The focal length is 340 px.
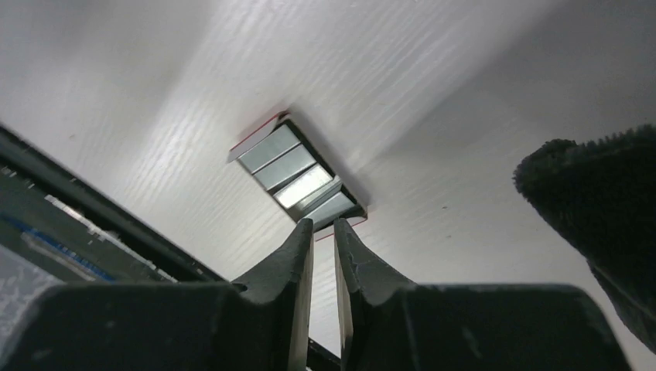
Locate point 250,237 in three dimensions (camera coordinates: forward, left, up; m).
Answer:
(0.227, 0.052, -0.035)

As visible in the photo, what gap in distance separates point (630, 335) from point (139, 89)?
1.028 ft

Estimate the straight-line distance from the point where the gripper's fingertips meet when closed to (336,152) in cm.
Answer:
4.1

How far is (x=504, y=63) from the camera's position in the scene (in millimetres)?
130

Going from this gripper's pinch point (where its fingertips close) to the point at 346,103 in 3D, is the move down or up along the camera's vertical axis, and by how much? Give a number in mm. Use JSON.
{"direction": "up", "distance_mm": 55}

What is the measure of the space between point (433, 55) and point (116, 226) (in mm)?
256

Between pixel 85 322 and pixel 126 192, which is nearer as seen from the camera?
pixel 85 322

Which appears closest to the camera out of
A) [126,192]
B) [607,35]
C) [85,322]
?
[85,322]

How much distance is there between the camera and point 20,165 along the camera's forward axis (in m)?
0.24

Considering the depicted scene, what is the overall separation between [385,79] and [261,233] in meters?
0.13

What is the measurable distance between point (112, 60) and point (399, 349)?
0.648ft

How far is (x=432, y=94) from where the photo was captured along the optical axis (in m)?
0.14

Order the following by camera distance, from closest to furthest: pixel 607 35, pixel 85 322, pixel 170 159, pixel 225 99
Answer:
pixel 85 322 < pixel 607 35 < pixel 225 99 < pixel 170 159

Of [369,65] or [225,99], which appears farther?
[225,99]

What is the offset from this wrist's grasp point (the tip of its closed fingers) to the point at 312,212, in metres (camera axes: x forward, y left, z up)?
(0.038, 0.006, 0.002)

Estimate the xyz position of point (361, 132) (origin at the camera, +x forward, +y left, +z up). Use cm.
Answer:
(16.2, -1.7, 2.6)

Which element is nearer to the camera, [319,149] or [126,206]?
[319,149]

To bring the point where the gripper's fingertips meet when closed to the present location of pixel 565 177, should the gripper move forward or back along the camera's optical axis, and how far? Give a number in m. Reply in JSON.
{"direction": "back", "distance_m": 0.067}

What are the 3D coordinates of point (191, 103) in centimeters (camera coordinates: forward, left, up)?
(17.5, 7.1, 4.4)

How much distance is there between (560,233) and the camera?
9.0 cm

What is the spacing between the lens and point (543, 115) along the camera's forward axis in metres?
0.14

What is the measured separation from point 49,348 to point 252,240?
7.89 inches

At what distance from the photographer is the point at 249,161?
17.8 cm

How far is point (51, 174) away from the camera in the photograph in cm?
23.9

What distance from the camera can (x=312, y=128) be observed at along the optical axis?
6.58 inches

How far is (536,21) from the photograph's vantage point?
0.12 meters
